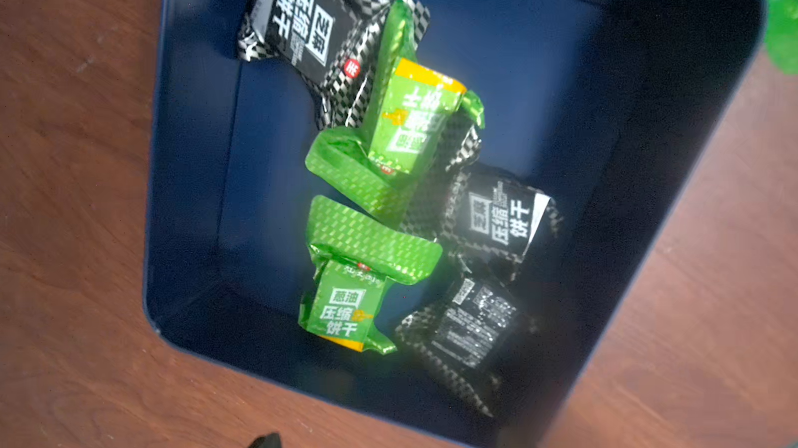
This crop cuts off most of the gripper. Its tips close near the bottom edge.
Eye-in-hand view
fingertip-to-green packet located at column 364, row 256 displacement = Left by 1 in, up by 0 in and forward by 4 in
